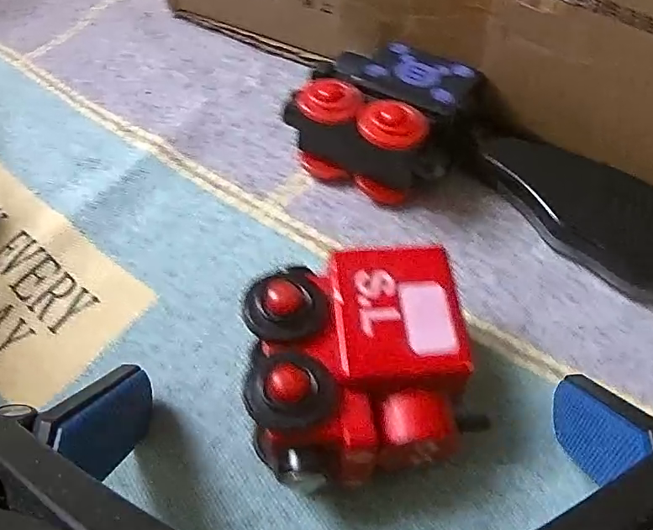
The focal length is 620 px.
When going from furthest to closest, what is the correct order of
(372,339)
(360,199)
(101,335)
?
(360,199)
(101,335)
(372,339)

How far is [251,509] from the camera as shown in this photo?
0.139m

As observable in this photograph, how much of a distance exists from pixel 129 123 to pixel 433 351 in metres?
0.149

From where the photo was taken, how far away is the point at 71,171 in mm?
207

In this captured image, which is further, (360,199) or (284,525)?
(360,199)

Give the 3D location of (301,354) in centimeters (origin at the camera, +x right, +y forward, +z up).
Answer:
(-0.5, 13.1, -1.9)

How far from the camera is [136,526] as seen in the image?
6.5 centimetres

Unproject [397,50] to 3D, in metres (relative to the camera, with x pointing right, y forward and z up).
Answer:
(0.023, 0.201, 0.072)

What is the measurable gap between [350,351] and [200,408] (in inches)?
1.86

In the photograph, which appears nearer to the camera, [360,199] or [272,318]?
[272,318]

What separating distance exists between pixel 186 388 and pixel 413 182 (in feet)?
0.297

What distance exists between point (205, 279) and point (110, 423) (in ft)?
0.229

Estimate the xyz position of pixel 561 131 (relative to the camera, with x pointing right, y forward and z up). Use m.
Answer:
(0.078, 0.195, 0.044)

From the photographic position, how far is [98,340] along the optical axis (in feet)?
0.546

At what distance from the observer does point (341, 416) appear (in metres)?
0.126

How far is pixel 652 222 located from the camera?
17.6 cm

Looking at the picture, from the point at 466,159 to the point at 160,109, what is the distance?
11.5 cm

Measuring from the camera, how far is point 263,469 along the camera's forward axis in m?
0.145

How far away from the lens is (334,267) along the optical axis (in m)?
0.146

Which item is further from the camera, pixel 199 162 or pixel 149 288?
pixel 199 162

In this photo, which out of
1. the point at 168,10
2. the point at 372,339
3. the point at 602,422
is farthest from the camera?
the point at 168,10

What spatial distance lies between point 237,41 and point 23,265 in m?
0.133

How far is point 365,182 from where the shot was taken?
19.6 cm
